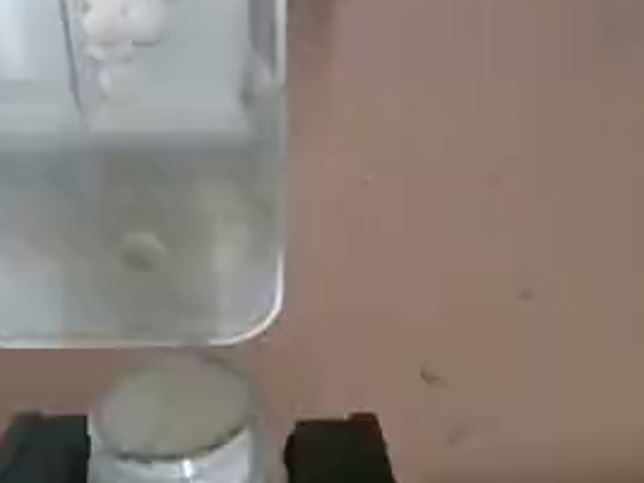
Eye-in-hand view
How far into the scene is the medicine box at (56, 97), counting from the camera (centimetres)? 16.7 cm, roughly.
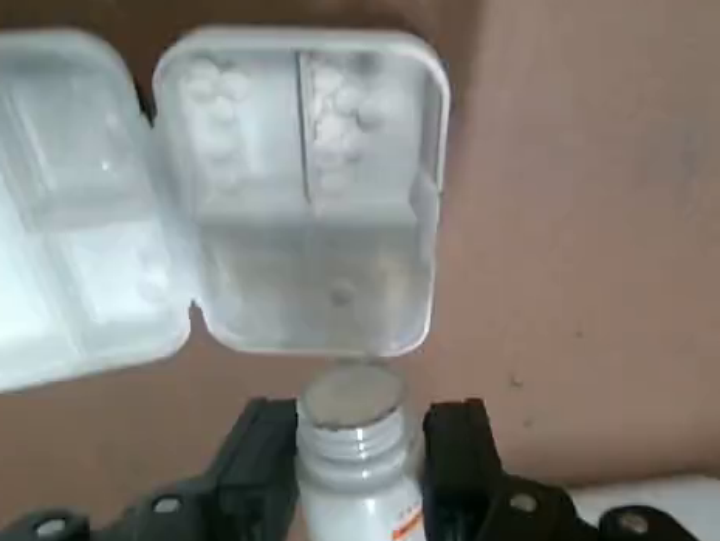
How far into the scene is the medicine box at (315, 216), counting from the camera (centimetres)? 17.6 cm, roughly.
